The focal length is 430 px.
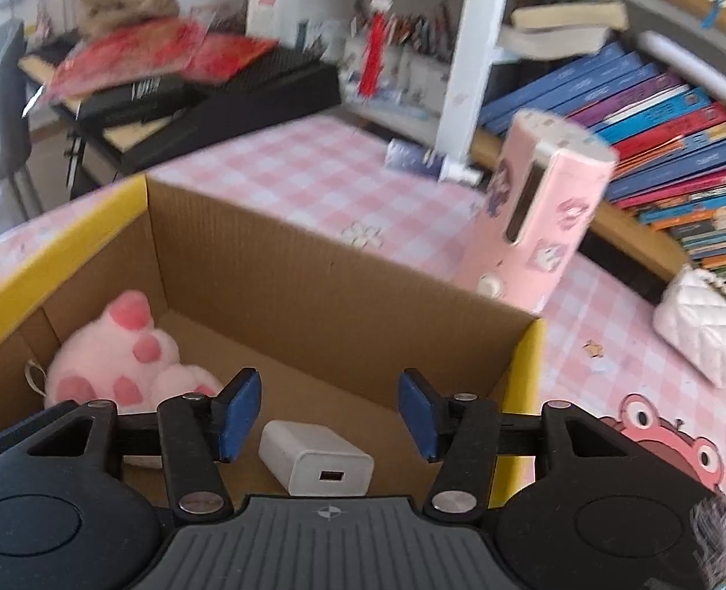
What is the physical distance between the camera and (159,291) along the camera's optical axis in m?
0.287

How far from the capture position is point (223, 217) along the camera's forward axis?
22.7 cm

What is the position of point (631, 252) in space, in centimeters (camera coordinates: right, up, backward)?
(31.5, 4.5, -43.0)

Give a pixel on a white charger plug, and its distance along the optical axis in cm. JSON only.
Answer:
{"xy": [317, 459], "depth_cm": 19.2}

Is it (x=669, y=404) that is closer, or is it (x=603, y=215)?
(x=669, y=404)

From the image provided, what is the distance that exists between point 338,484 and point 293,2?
2.576 ft

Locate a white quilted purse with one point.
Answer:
(705, 336)

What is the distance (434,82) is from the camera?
641 millimetres

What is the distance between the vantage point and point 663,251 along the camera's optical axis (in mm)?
429

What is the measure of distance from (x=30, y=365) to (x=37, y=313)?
30 millimetres

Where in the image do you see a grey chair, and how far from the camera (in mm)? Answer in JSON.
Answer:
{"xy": [3, 118], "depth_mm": 879}

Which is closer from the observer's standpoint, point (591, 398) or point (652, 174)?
point (591, 398)

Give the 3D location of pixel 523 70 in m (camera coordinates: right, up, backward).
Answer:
(0.218, 0.292, -0.485)

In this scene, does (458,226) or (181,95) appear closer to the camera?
(458,226)

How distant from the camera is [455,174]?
49.7 centimetres

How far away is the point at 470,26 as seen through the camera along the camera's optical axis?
40.6cm

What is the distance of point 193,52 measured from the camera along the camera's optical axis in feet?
1.914

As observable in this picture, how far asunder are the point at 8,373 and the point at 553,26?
0.579 m

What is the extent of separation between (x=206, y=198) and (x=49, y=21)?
246.4 centimetres

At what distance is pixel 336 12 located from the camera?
0.720 meters
